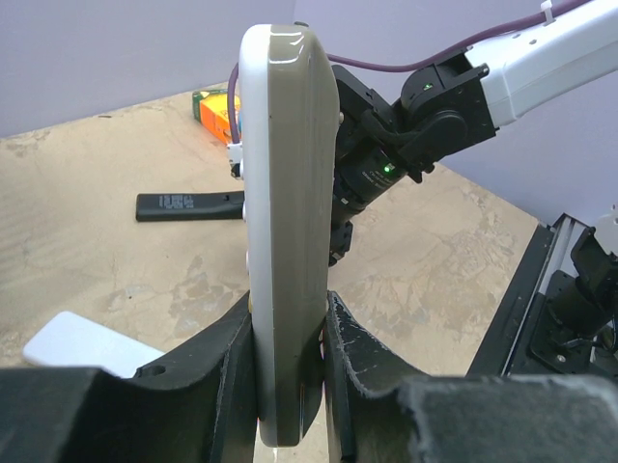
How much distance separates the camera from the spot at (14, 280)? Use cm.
39.6 centimeters
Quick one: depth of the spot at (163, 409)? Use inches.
1.8 inches
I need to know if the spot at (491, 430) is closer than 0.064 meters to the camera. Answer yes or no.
Yes
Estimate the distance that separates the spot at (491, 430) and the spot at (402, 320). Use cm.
45.9 centimeters
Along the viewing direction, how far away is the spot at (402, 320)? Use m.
0.470 meters
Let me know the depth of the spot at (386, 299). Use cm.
48.8 centimeters
